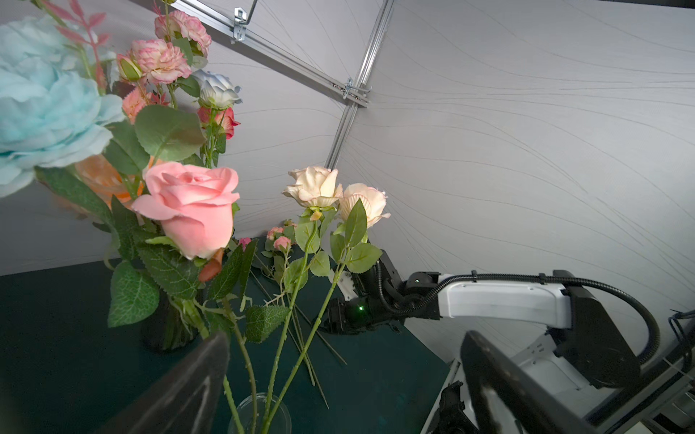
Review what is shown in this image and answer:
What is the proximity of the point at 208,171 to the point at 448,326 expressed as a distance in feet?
2.677

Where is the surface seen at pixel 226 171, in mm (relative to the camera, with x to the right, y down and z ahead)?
(-81, -24, 170)

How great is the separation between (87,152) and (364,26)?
94.5 cm

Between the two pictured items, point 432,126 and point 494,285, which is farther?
point 432,126

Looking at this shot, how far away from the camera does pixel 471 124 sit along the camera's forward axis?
0.714 metres

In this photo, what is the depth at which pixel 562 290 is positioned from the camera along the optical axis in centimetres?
35.0

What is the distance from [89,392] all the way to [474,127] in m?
0.981

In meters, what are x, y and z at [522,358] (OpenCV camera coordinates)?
(0.295, 0.231, 0.399)

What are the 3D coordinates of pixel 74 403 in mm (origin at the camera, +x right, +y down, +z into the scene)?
(-406, 276, 367)

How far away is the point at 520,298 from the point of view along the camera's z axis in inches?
14.50

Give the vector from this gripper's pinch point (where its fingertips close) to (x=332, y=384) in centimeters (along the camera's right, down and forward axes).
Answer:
(-2.2, 31.7, 44.9)

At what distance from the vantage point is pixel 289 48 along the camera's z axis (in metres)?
0.693

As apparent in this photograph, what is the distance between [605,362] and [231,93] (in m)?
0.661

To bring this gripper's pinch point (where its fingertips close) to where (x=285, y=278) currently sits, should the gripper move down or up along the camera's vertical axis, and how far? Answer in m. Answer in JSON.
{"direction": "down", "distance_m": 0.034}

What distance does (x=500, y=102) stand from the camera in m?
0.668

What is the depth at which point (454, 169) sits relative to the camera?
74.4 cm

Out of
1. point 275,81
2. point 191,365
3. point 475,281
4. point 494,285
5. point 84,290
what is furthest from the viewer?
point 275,81

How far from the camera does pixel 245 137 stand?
2.372 ft

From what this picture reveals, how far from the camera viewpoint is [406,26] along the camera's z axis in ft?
2.771

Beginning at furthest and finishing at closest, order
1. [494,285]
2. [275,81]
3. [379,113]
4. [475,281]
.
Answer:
[379,113] > [275,81] > [475,281] > [494,285]

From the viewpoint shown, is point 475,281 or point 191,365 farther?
point 475,281

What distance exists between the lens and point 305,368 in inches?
21.67

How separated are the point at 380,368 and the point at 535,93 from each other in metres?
0.770

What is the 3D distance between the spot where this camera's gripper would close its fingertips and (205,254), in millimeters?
112

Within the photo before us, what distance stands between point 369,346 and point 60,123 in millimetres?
714

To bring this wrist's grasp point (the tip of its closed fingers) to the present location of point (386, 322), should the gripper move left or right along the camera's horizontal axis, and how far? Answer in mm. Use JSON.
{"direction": "right", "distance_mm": 84}

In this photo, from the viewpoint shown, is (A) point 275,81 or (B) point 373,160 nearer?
(A) point 275,81
